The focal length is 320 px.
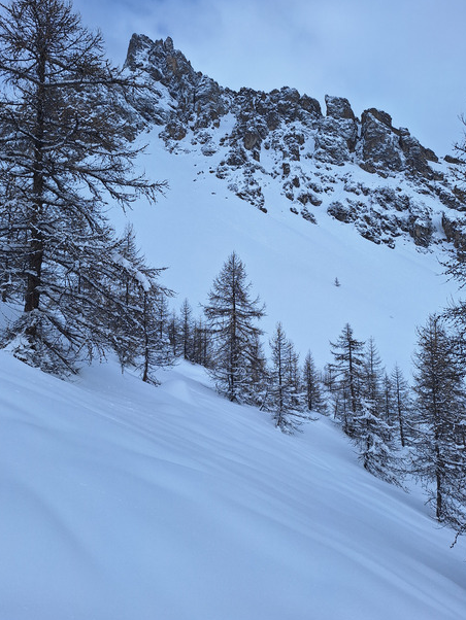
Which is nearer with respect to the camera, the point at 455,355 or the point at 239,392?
the point at 455,355

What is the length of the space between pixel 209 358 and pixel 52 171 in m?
12.8

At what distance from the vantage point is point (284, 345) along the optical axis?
22307mm

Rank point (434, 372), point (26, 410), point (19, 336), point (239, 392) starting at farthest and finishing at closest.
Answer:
1. point (239, 392)
2. point (434, 372)
3. point (19, 336)
4. point (26, 410)

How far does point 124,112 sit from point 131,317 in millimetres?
3892

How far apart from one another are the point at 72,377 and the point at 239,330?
11991 millimetres

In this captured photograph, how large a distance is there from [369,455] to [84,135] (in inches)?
729

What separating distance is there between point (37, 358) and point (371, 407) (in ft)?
54.6

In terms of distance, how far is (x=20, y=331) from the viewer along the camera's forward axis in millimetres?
5372

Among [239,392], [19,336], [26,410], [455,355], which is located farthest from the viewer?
[239,392]

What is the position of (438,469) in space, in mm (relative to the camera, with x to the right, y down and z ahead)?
(8835, 6856, 13753)

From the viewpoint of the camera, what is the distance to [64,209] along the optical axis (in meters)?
5.75

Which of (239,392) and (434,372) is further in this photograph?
(239,392)

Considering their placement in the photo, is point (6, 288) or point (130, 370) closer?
point (6, 288)

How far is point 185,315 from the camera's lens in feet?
131

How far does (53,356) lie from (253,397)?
44.9ft

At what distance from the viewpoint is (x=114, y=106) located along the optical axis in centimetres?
588

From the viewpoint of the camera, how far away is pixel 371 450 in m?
16.7

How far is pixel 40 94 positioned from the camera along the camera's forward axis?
5.42m

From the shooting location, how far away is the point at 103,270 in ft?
17.6

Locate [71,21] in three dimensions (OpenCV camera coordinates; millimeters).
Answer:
(-2856, -5114, 5636)

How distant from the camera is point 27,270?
5.42 meters

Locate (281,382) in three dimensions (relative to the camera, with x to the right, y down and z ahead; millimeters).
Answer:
(2991, 4458, 19533)
